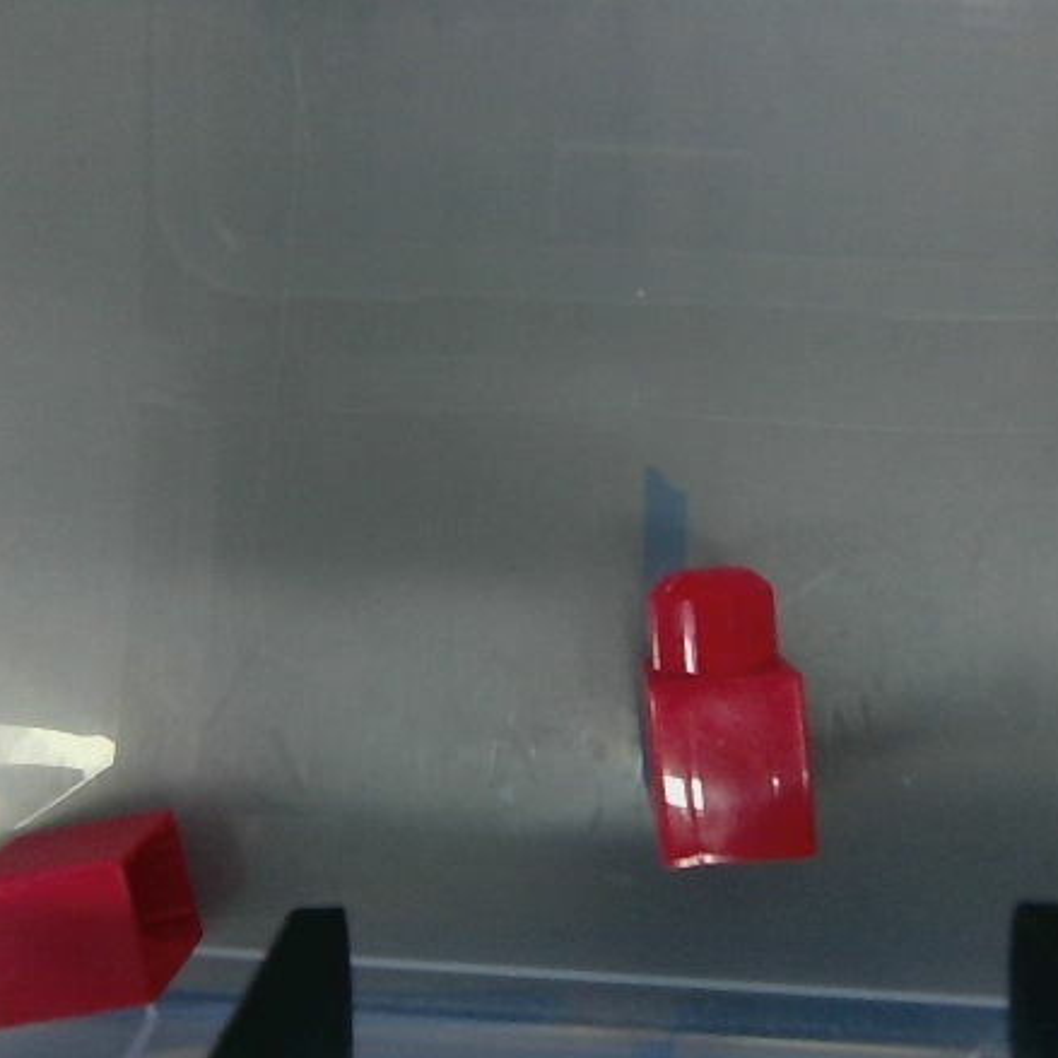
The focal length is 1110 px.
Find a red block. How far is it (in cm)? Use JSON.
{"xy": [75, 921], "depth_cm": 22.3}
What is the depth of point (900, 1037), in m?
0.256
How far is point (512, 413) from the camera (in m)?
0.249
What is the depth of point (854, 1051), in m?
0.255
